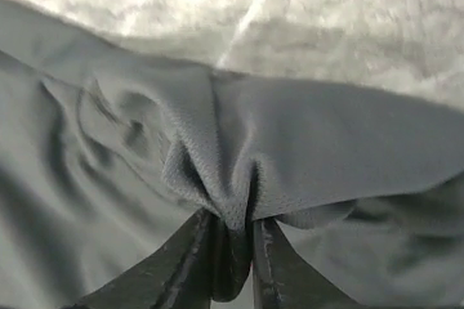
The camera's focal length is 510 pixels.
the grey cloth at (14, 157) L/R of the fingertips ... Left.
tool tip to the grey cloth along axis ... 2in.
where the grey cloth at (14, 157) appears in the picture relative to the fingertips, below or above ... Above.
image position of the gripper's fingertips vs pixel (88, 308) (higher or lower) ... Higher.
